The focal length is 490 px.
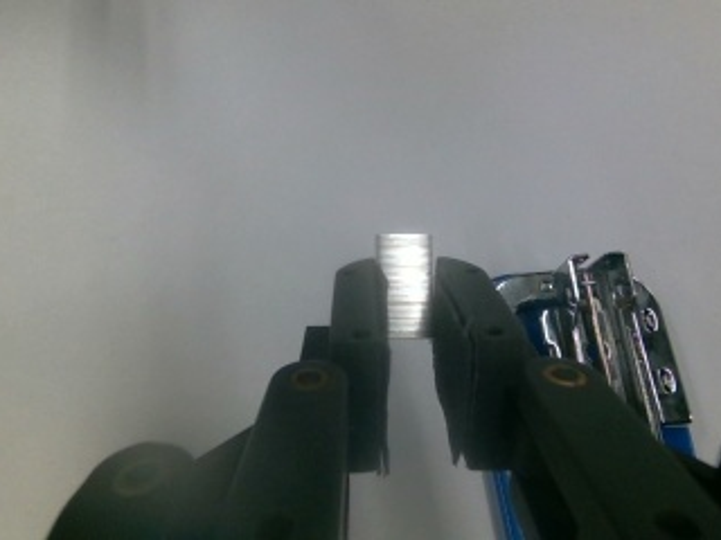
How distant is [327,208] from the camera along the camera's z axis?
0.585 feet

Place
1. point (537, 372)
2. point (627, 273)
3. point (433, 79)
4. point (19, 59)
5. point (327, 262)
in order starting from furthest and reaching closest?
1. point (19, 59)
2. point (433, 79)
3. point (327, 262)
4. point (627, 273)
5. point (537, 372)

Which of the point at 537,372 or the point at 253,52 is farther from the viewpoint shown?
the point at 253,52

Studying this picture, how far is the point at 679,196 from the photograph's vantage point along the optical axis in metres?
0.169

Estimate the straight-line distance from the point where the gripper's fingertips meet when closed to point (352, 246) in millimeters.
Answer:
63

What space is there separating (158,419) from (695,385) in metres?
0.166

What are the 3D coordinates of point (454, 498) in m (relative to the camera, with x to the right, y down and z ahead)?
(0.027, 0.066, 0.141)

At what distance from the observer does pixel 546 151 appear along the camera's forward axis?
179mm

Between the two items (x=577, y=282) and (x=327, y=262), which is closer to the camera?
(x=577, y=282)

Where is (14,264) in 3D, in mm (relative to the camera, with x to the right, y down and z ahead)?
(-128, -2, 180)

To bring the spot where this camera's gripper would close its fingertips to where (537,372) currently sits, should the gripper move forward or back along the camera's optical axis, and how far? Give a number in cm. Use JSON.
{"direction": "back", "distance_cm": 4.3}

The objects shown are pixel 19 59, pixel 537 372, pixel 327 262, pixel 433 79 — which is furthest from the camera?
pixel 19 59

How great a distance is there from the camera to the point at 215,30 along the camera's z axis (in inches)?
8.44

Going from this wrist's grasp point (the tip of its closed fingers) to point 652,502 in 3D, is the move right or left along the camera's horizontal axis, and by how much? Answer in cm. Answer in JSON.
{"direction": "right", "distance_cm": 1.9}

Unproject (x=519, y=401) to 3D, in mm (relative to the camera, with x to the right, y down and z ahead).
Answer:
(23, 19, 71)

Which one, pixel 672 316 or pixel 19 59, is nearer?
pixel 672 316

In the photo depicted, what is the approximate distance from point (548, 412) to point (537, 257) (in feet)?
0.369

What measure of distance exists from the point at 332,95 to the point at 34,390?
0.151 meters

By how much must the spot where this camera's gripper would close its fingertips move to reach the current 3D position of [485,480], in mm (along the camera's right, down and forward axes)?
(27, 55, 29)

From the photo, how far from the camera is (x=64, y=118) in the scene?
0.203 m

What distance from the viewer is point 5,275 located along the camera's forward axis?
0.179 metres

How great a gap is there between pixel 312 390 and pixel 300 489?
1.9 centimetres

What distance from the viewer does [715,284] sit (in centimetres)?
15.7

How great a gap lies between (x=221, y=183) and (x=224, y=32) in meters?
0.077

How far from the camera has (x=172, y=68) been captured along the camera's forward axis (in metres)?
0.208

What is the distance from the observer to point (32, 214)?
0.615 feet

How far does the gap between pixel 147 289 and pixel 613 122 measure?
0.181 metres
